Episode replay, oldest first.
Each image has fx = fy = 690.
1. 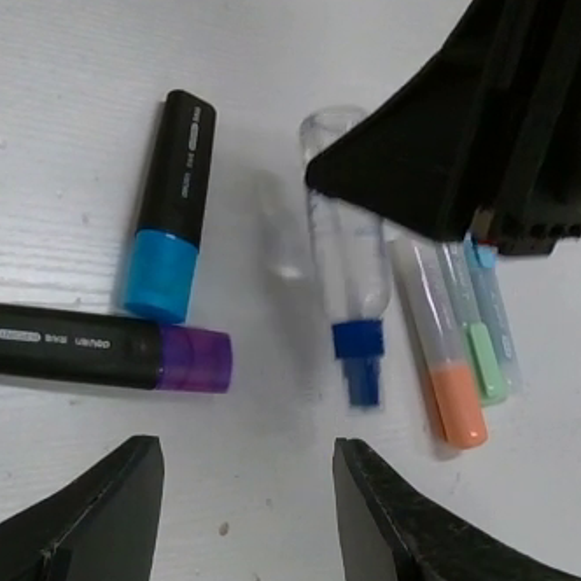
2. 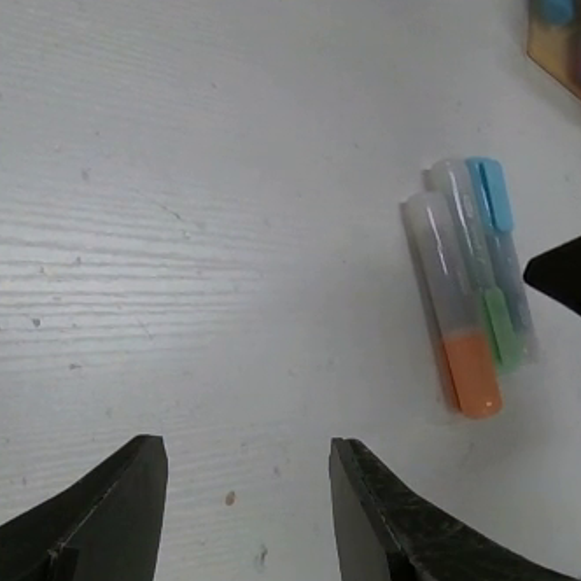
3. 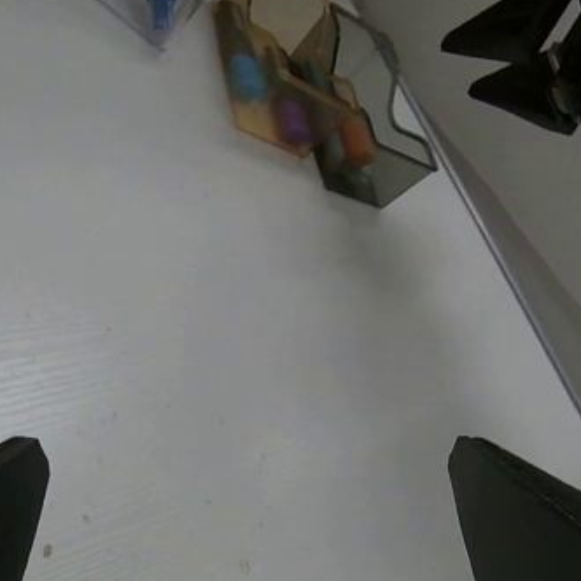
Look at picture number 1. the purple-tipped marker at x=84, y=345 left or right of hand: Left
